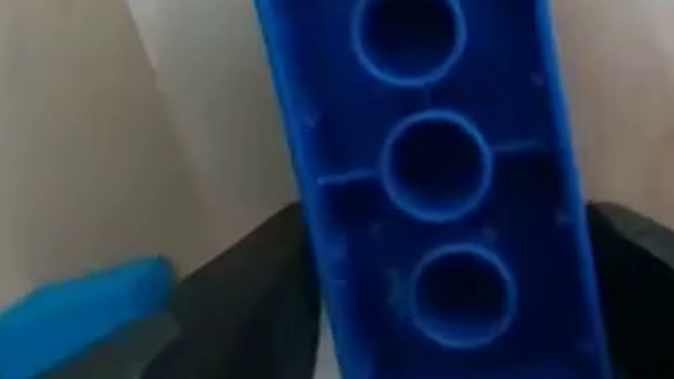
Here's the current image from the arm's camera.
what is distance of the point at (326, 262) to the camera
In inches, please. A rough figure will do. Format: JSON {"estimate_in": 3}
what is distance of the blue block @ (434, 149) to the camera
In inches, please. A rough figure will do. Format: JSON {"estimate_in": 3}
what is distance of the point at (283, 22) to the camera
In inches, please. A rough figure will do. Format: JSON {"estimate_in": 3}
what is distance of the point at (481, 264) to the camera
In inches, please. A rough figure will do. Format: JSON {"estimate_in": 3}
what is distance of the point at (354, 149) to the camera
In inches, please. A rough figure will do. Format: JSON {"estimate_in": 3}
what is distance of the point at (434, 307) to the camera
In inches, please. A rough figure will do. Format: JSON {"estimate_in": 3}
